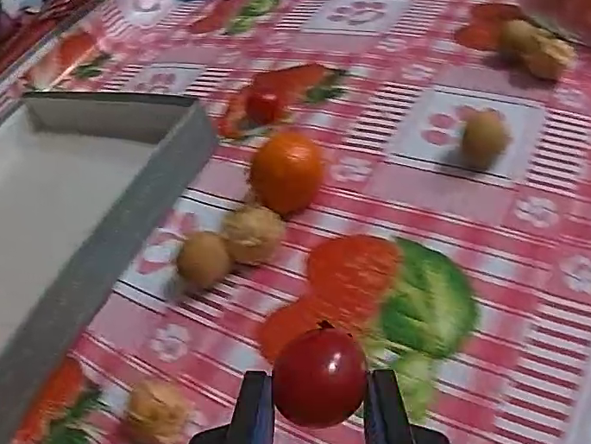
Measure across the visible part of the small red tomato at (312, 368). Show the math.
Actual span ~ 2.1 cm
Edges: (295, 338), (343, 420)
Span in the image = sqrt((343 - 295)**2 + (420 - 338)**2) = 95 px
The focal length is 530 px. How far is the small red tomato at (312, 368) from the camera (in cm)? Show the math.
Distance = focal length * actual span / span in the image = 530 * 2.1 / 95 = 11.7 cm
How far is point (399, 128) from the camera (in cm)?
28.6
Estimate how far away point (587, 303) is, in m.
0.192
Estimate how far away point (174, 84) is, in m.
0.389
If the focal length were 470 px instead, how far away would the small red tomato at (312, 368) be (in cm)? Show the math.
Distance = focal length * actual span / span in the image = 470 * 2.1 / 95 = 10.4 cm
